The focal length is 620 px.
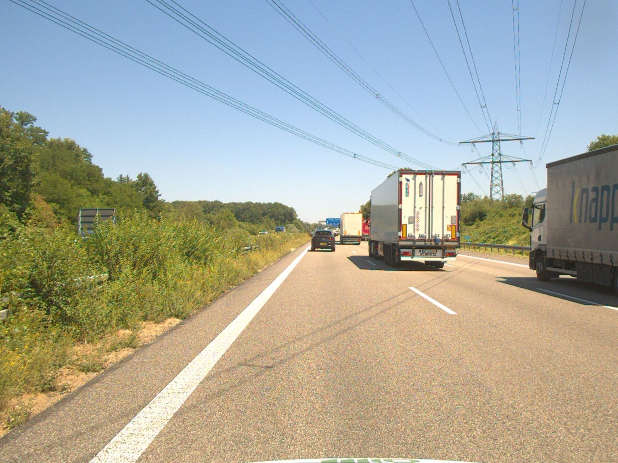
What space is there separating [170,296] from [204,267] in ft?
14.4

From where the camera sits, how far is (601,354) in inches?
311

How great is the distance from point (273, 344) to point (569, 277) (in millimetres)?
13827

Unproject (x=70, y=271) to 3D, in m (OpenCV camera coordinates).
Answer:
(-3.27, 0.53, 8.75)

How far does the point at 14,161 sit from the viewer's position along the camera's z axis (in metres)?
52.5

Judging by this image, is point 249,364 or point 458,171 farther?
point 458,171

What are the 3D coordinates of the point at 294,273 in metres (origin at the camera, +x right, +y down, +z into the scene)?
(-0.55, 1.49, 23.20)

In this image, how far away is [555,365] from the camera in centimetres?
720

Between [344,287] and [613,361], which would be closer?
[613,361]

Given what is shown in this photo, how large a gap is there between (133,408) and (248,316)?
5.86m

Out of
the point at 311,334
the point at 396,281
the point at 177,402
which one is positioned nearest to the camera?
the point at 177,402

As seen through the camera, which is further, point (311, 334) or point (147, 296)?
point (147, 296)

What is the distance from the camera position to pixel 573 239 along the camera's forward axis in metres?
18.0

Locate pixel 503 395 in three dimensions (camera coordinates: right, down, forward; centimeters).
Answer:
(184, 148, 583)

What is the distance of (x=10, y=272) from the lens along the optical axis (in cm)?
766

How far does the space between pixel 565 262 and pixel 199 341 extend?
45.9 feet

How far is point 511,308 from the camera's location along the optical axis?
12.7m

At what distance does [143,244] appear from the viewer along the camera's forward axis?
1252cm

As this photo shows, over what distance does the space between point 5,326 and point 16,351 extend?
0.68 meters

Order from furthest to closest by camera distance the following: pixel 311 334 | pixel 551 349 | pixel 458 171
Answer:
1. pixel 458 171
2. pixel 311 334
3. pixel 551 349

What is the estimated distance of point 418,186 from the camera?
2458 centimetres

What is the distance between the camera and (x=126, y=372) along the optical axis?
6.90m

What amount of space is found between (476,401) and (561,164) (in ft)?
49.0
